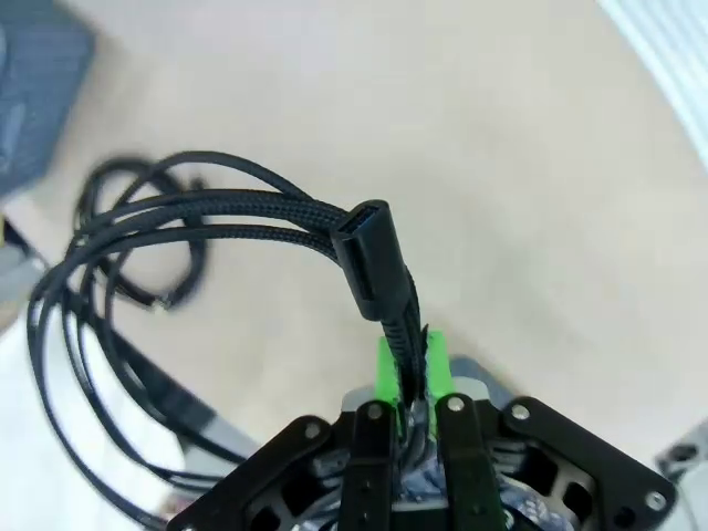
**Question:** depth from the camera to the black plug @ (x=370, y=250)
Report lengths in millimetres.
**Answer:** 105 millimetres

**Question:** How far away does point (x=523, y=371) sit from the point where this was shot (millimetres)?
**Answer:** 385 millimetres

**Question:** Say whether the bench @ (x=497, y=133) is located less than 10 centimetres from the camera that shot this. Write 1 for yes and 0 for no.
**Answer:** 0

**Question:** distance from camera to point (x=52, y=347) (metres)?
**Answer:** 0.398 metres

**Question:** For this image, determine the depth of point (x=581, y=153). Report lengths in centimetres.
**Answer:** 28.3 centimetres

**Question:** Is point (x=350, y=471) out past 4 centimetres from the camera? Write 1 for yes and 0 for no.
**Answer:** 1

